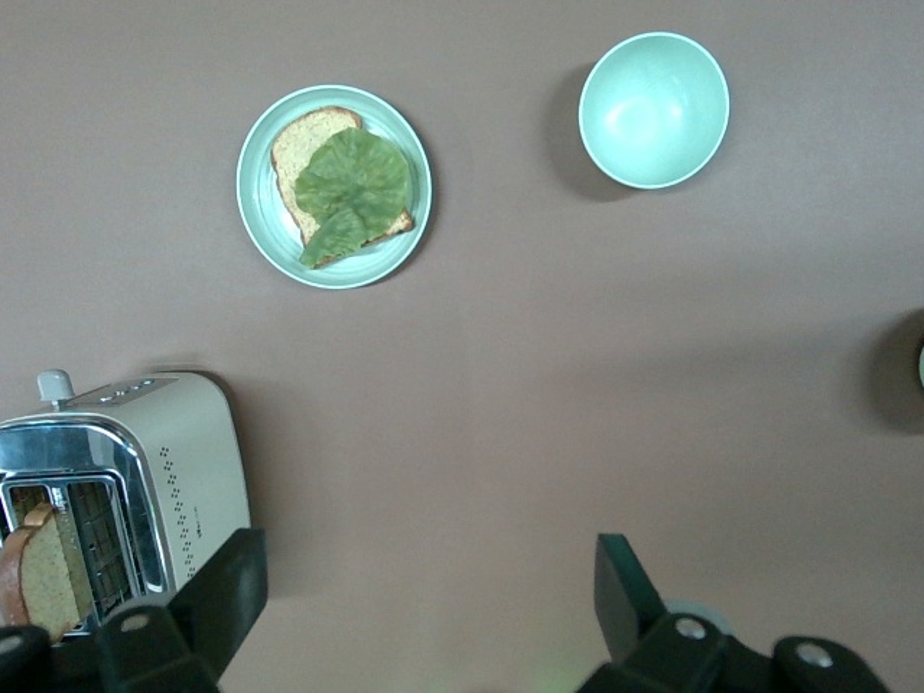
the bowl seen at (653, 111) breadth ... 13.4 cm.
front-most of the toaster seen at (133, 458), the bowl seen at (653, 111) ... The toaster.
